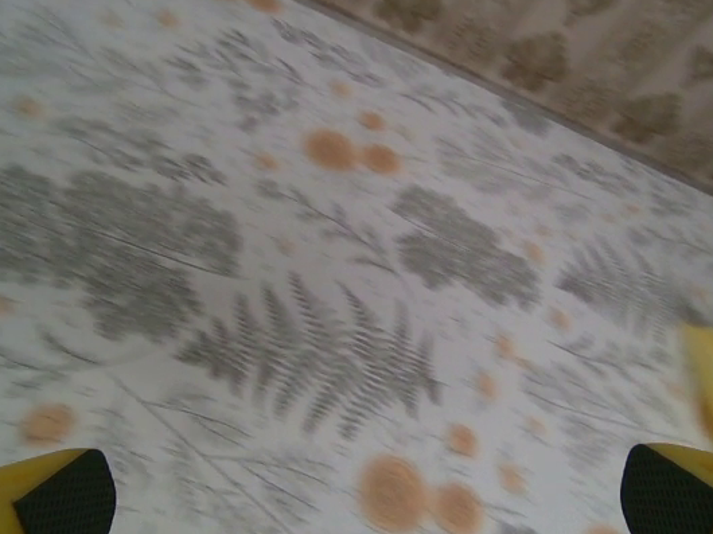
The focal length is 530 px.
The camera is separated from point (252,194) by 35 centimeters.
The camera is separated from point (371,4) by 49 centimeters.
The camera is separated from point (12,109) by 31 centimeters.
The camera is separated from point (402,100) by 45 centimeters.
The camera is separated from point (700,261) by 50 centimeters.
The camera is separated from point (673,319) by 45 centimeters.
